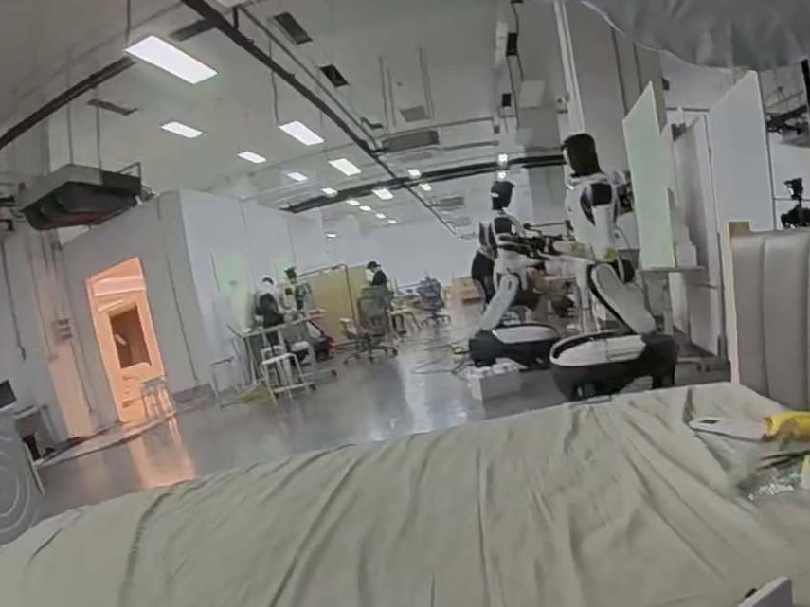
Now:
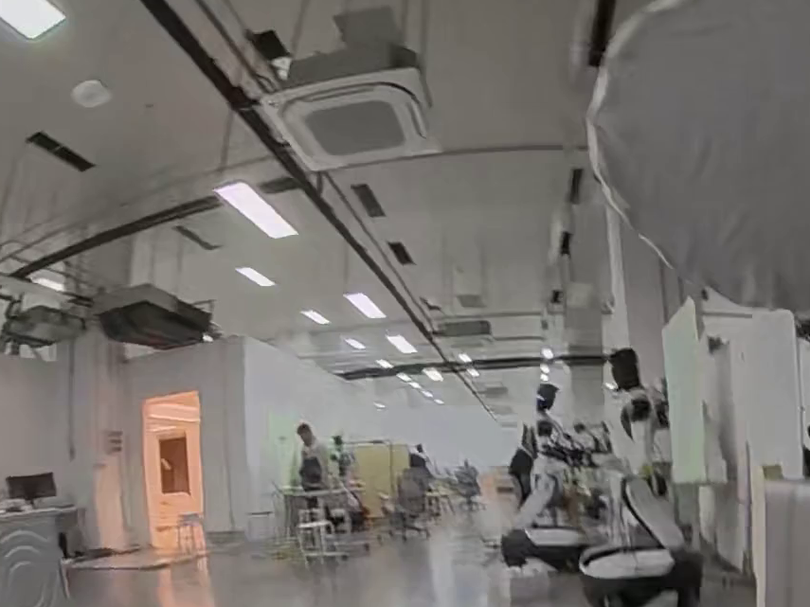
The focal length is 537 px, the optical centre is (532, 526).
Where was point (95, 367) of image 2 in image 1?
[30, 263]
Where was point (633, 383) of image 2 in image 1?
[592, 168]
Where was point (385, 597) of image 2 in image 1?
[357, 416]
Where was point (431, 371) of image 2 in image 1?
[380, 190]
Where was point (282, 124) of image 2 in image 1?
out of view
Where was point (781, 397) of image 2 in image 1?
[749, 176]
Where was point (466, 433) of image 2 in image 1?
[425, 249]
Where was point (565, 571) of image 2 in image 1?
[536, 367]
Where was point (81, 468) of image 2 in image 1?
[36, 366]
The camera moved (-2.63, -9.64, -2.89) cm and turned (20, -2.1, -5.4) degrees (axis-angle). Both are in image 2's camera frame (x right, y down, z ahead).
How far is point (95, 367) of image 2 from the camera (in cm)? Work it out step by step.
In image 1: (30, 263)
Lens distortion: too large to triangulate
Estimated depth: about 583.4 cm
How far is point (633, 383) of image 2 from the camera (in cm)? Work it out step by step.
In image 1: (592, 168)
Lens distortion: too large to triangulate
Estimated depth: about 309.9 cm
